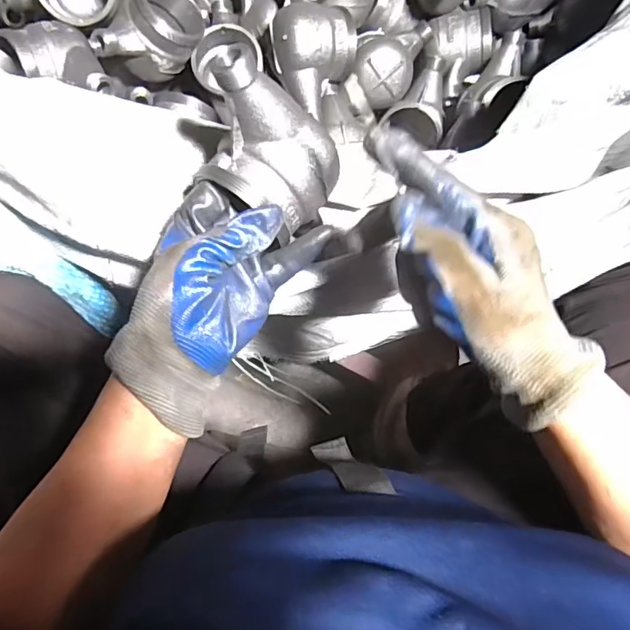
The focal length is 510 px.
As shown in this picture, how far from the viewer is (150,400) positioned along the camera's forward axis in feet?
0.934

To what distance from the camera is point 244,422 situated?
0.793 m

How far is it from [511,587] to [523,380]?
0.311 feet

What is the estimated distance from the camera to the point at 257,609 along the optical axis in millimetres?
191

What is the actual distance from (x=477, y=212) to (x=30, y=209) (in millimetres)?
307

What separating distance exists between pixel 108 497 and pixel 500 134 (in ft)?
1.440

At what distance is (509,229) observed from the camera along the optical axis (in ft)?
0.858

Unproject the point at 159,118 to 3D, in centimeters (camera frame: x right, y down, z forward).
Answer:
(-12.1, -15.3, 38.6)

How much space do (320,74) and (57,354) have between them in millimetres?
407

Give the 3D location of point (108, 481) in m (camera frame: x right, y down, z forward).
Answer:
(-0.115, 0.092, 0.277)

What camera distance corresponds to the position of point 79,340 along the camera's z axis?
37.8 centimetres

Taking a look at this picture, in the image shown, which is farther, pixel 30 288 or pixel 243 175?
pixel 30 288

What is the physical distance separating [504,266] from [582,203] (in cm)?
40.5

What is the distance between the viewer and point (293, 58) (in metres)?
0.542

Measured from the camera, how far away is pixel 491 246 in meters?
0.262

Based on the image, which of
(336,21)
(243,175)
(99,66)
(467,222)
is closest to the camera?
(467,222)

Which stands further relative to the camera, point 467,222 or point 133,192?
point 133,192

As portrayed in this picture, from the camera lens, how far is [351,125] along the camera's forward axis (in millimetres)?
598

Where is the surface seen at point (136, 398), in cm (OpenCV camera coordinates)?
(-10.2, 4.8, 28.6)

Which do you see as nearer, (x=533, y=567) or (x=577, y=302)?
(x=533, y=567)

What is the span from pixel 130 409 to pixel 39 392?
0.384ft

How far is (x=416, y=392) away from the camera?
597 millimetres

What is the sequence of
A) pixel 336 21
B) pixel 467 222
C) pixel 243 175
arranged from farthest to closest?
pixel 336 21 → pixel 243 175 → pixel 467 222
